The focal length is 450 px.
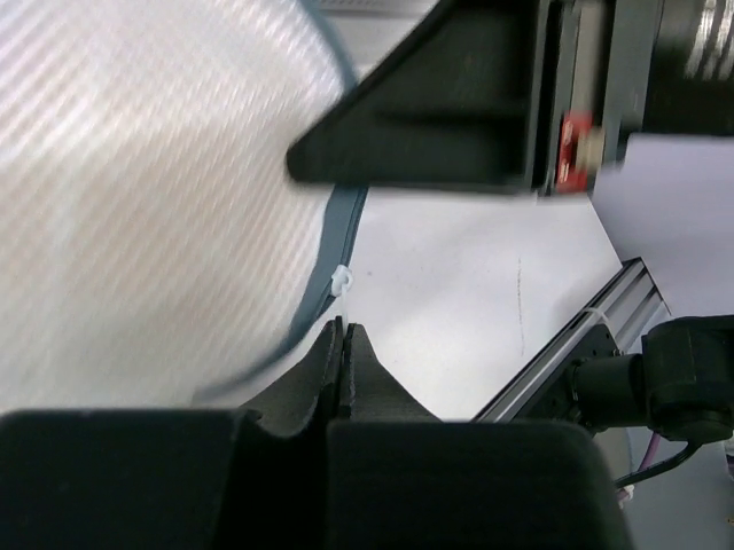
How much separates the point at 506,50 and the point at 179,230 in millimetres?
110

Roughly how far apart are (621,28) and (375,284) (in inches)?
9.38

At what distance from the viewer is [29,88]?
106mm

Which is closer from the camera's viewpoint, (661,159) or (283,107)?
(283,107)

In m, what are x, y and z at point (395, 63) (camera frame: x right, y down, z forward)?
(0.009, -0.067, 0.140)

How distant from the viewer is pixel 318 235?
14.4 centimetres

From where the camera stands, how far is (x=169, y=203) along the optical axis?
0.400ft

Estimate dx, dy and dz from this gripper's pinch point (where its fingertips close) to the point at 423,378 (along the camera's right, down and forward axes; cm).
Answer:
(4.9, 5.7, 18.5)

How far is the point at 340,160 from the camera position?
147 mm

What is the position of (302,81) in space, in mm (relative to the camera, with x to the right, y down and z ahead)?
(-20, -63, 143)

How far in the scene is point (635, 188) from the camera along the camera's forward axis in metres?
0.589

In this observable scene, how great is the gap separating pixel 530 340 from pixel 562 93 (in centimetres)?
34.2

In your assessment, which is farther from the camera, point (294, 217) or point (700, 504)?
point (700, 504)

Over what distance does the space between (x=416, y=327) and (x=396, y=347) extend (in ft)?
0.091

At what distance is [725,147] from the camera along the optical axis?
1.669ft

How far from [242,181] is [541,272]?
40.7 centimetres

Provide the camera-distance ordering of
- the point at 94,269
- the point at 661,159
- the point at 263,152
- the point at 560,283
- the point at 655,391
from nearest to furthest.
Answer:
the point at 94,269
the point at 263,152
the point at 655,391
the point at 560,283
the point at 661,159

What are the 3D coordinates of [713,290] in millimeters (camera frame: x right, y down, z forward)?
(451, 16, 574)

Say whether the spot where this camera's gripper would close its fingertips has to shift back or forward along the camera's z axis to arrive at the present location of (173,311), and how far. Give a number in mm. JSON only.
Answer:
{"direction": "back", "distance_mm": 24}

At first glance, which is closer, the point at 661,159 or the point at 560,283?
the point at 560,283

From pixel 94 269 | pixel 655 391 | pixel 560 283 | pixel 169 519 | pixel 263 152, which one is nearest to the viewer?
pixel 169 519

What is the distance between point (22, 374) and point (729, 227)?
68.1cm

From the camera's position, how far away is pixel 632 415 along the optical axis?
372 millimetres

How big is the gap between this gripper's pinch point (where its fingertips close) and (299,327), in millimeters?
18

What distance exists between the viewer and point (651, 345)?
359mm

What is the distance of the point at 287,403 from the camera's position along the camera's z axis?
0.082 m

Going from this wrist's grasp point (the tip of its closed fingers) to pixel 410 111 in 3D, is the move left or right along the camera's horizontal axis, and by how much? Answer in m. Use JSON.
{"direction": "right", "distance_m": 0.020}
